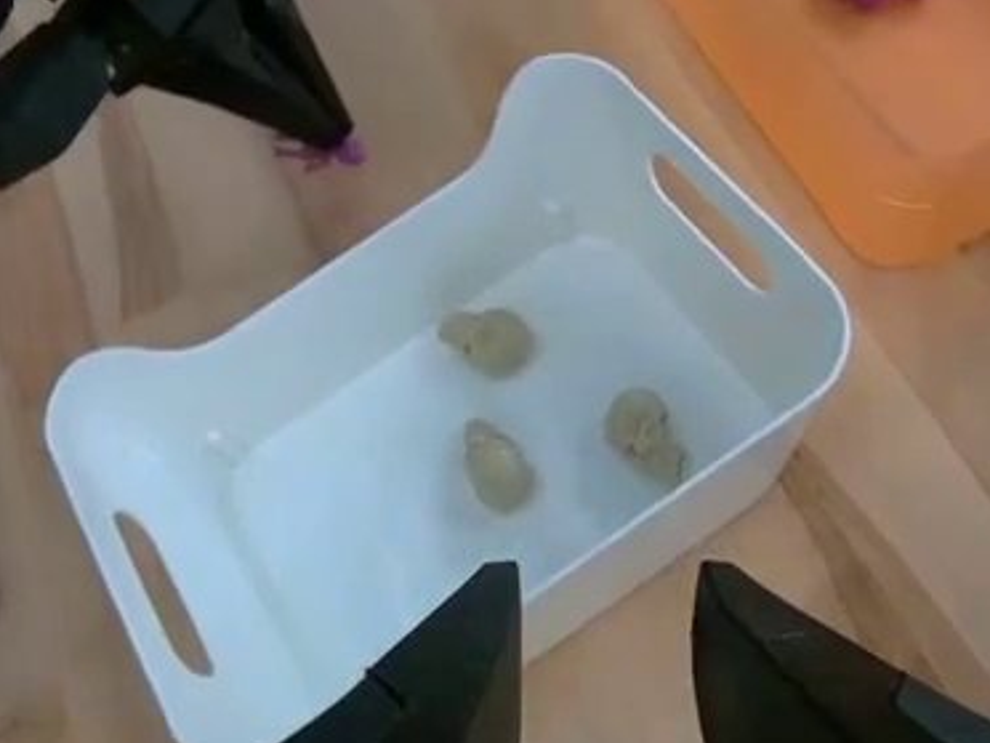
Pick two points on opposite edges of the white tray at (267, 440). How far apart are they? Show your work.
Actual size ≈ 19.4 cm
Edges: (126, 627), (760, 210)
Size in pixels = √((760 - 126)² + (627 - 210)²) = 759 px
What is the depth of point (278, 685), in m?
0.262
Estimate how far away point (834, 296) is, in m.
0.211
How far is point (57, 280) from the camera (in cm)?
36.9
